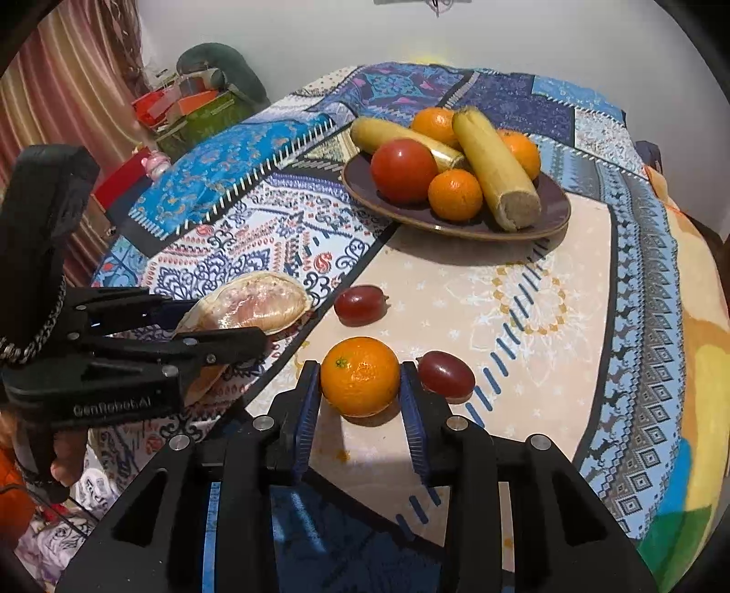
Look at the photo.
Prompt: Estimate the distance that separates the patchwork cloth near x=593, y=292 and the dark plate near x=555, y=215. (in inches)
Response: Close to 2.6 inches.

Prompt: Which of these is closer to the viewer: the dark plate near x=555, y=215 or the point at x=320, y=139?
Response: That would be the dark plate near x=555, y=215.

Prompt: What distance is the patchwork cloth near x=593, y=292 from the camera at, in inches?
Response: Close to 5.5 inches.

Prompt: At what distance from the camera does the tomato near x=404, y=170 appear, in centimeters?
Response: The tomato near x=404, y=170 sits about 17.5 centimeters away.

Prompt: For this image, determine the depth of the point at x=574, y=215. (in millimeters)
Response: Around 177 millimeters.

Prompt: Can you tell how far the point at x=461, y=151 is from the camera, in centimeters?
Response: About 21.1 centimeters from the camera.

